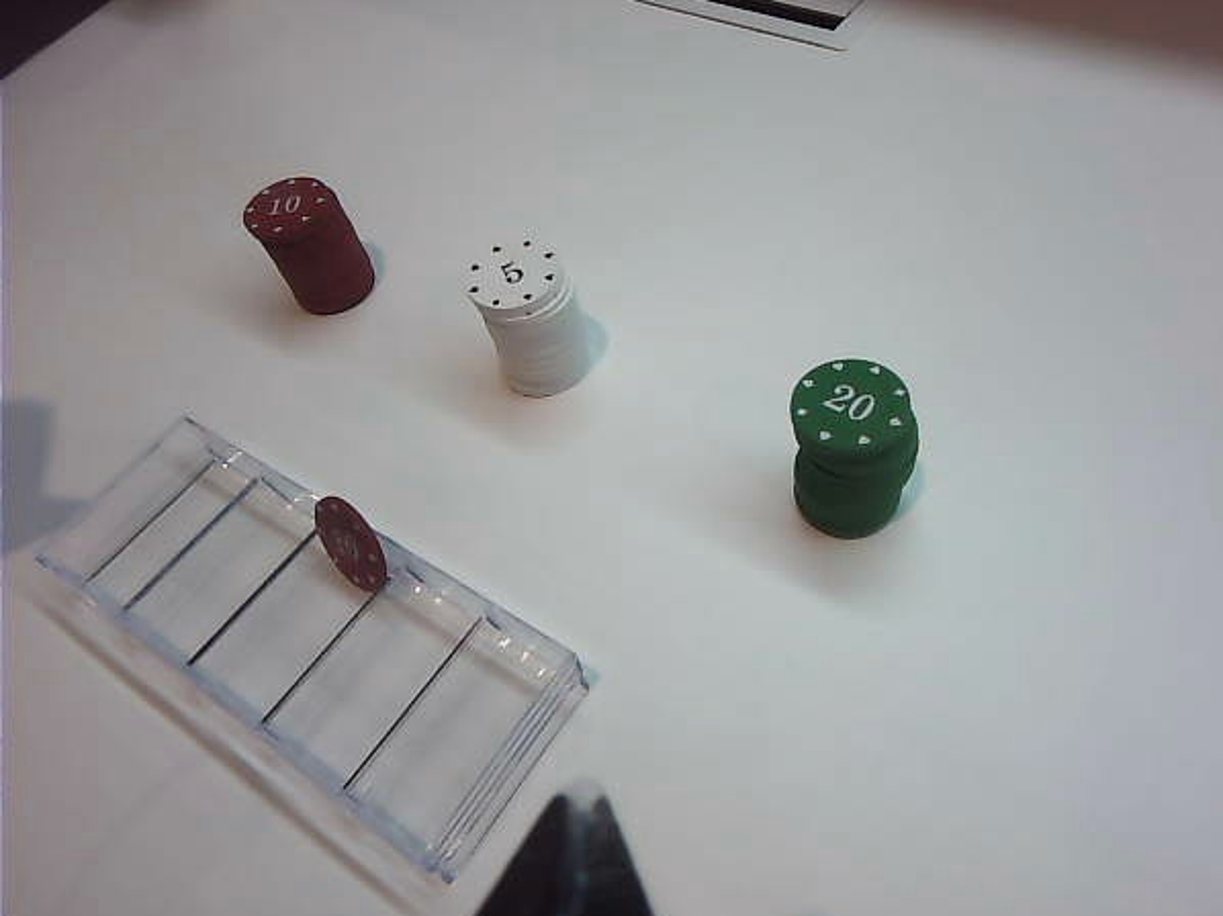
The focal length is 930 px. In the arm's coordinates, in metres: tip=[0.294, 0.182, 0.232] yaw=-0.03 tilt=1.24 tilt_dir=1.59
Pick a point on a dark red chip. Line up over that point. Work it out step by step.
Dark red chip: pixel (350, 542)
Spot straight below the gripper: below the picture
Gap right in the picture ≈ -0.133 m
Gap up in the picture ≈ 0.148 m
Picture right, in the arm's axes = (cos(yaw), sin(yaw)) = (cos(-0.03), sin(-0.03)) = (1.000, -0.030)
Picture up, in the arm's axes = (-sin(yaw), cos(yaw)) = (0.030, 1.000)
Move = gap right × picture right + gap up × picture up = -0.133 × (1.000, -0.030) + 0.148 × (0.030, 1.000) = (-0.129, 0.152) m
Goal = tip + move = (0.294, 0.182) + (-0.129, 0.152) = (0.165, 0.334) m
Distance to move = √((-0.129)² + 0.152²) = 0.199 m
Lined up to begin with (within 0.02 m)? 0.199 ≥ 0.02, so no
